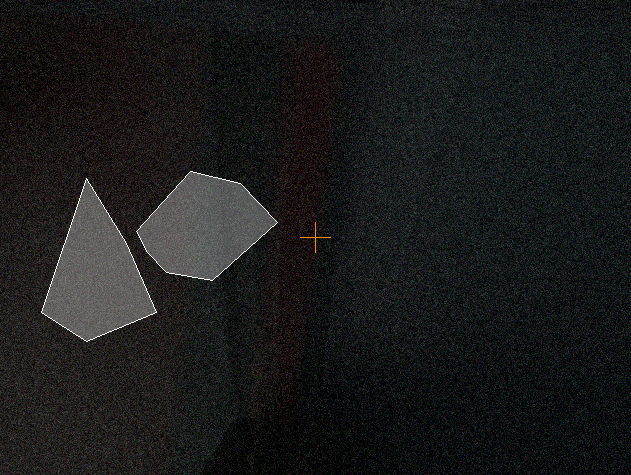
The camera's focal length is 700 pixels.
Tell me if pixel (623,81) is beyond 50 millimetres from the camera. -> yes
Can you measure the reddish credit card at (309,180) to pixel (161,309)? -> 28 millimetres
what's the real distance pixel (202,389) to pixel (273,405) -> 11 millimetres
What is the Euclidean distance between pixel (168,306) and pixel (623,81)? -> 62 millimetres
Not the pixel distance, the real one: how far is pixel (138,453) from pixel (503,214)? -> 62 millimetres
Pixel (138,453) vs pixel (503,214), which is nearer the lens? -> pixel (503,214)
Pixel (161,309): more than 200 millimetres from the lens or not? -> no
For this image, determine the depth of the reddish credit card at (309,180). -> 86 millimetres
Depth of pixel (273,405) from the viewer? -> 91 millimetres
